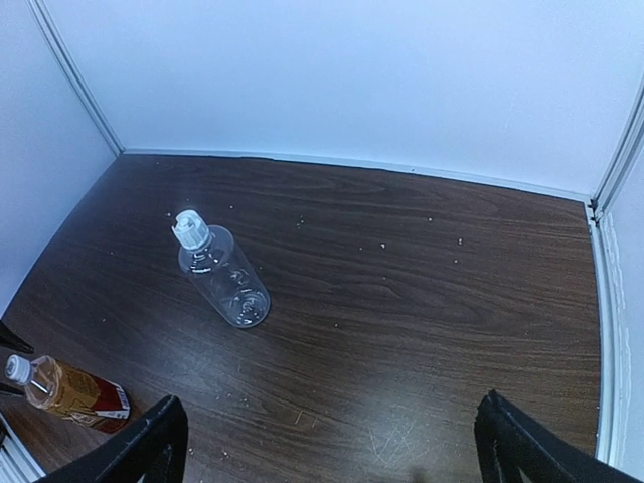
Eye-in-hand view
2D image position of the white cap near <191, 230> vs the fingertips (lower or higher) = higher
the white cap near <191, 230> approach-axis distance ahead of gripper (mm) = 227
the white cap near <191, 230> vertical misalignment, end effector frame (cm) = down by 3.1
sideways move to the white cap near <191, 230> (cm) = left by 13.3
